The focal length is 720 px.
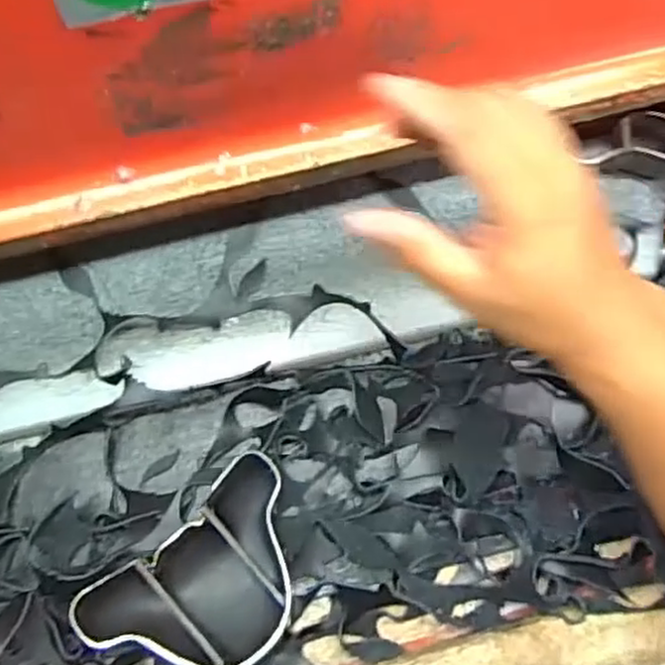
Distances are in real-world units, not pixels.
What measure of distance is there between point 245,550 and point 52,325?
0.626 ft

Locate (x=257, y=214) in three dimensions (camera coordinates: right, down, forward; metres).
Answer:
(-0.051, -0.079, 0.484)

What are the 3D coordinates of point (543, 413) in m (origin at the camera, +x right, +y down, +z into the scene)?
(0.142, 0.055, 0.481)

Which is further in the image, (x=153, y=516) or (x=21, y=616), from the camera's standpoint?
(x=153, y=516)

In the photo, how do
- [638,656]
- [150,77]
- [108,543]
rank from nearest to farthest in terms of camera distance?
[150,77], [638,656], [108,543]

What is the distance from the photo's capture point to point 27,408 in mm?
458

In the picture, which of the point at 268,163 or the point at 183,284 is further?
the point at 183,284

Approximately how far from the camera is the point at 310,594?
440 millimetres

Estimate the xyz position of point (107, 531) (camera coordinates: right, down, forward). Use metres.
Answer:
(-0.141, 0.125, 0.456)

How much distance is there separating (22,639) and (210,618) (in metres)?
0.111

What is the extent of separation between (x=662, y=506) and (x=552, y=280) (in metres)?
0.134

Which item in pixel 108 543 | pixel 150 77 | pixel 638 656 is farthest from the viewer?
pixel 108 543

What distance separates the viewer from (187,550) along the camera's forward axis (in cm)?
44.4

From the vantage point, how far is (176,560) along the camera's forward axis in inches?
17.35

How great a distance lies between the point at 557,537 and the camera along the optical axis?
0.437m

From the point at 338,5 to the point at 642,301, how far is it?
0.618 ft

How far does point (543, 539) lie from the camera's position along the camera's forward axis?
1.438ft

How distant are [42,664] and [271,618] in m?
0.136

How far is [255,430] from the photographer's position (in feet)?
1.575

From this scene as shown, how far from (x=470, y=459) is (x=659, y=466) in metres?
0.148

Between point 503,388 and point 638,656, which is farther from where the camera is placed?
point 503,388

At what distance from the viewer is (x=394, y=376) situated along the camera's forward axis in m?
0.493

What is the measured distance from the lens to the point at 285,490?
0.471 metres
